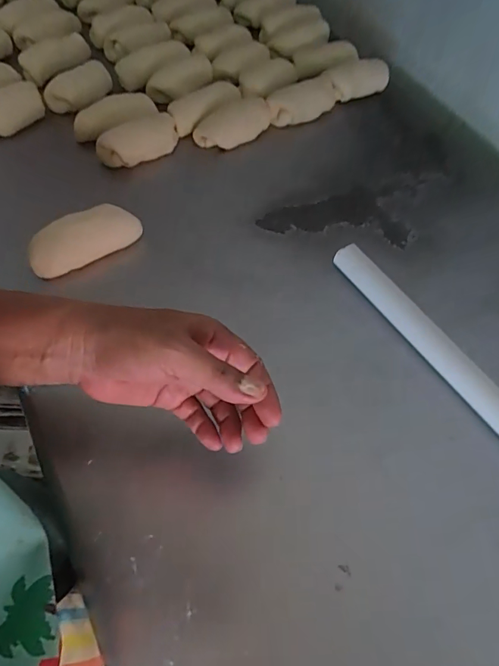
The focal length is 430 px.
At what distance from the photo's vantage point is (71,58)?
0.67 meters

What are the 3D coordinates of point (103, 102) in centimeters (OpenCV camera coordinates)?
(-20.5, -32.3, 60.3)

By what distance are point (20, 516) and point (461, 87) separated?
0.81 m

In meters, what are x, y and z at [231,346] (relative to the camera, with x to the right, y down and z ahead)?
(-0.013, 0.010, 0.308)

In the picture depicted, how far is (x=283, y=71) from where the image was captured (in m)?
0.69

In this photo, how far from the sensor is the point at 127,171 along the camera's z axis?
1.952 feet

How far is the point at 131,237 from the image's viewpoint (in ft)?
1.68

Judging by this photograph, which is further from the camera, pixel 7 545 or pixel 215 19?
pixel 215 19

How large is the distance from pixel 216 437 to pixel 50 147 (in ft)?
1.70

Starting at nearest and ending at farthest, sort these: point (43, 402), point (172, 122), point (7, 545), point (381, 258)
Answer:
1. point (7, 545)
2. point (43, 402)
3. point (381, 258)
4. point (172, 122)

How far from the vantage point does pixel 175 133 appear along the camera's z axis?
0.61m

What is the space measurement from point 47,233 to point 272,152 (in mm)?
344

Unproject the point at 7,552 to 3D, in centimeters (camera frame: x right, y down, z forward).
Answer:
(-14.6, 13.2, 25.9)

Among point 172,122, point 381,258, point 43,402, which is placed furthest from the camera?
point 172,122

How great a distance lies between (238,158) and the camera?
639 millimetres

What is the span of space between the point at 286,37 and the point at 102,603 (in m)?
0.88

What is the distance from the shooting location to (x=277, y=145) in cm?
65.9

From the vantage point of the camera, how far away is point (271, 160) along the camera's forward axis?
622 mm

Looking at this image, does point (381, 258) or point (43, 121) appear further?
point (43, 121)

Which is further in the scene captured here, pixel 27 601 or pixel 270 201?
pixel 270 201

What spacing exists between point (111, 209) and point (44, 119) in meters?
0.26

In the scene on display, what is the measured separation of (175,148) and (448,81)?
45.7 cm

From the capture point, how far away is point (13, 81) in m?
0.63
